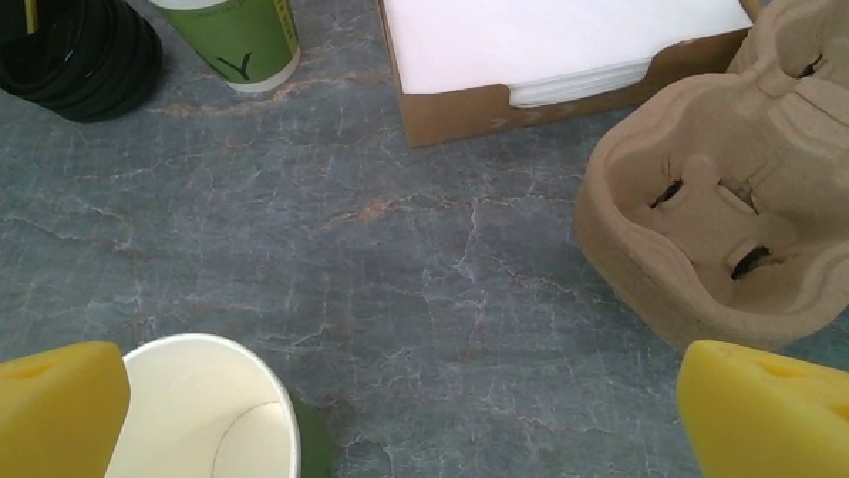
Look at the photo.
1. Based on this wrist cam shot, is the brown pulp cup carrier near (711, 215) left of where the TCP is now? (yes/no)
no
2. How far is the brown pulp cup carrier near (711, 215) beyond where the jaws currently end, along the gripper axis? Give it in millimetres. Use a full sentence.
For the fingertips to be even with the brown pulp cup carrier near (711, 215), the arm must advance 154 mm.
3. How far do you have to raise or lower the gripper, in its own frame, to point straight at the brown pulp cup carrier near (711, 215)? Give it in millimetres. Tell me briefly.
It's 66 mm down in the gripper's frame.
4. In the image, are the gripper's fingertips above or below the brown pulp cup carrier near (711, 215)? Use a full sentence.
In the image, the gripper's fingertips are below the brown pulp cup carrier near (711, 215).
